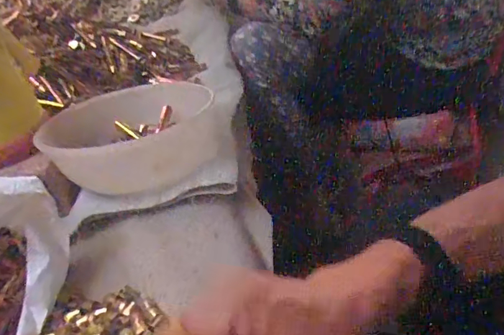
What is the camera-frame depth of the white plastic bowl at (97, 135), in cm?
42.0
